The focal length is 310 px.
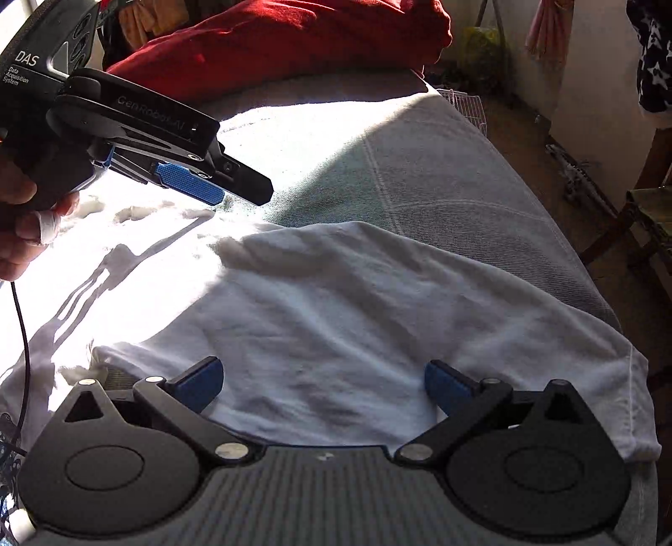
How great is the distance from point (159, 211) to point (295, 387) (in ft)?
0.660

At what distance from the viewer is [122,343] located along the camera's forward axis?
0.169 metres

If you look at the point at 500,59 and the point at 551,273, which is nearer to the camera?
the point at 551,273

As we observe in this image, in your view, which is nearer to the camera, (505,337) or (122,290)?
(505,337)

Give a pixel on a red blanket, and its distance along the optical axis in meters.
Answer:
(294, 42), 0.351 meters

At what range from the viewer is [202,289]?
18.8 cm

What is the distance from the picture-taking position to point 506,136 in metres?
1.151

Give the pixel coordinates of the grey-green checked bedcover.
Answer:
(420, 177)

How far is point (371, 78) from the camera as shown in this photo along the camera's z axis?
38.3 cm

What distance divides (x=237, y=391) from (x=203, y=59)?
1.526ft

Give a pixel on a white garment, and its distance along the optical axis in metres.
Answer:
(336, 311), 0.168 metres

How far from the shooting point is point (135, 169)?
0.593 ft

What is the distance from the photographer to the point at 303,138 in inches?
11.06

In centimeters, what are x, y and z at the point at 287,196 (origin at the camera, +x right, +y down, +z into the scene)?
(-2.8, -7.1, 23.0)

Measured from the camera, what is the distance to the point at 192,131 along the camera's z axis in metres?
0.109

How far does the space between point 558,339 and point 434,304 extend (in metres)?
0.087

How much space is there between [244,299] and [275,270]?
0.086ft

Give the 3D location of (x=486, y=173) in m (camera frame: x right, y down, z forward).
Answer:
(0.150, -0.108, 0.250)

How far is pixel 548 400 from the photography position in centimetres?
6.8

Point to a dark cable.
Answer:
(23, 336)

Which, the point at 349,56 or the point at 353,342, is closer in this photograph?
the point at 353,342
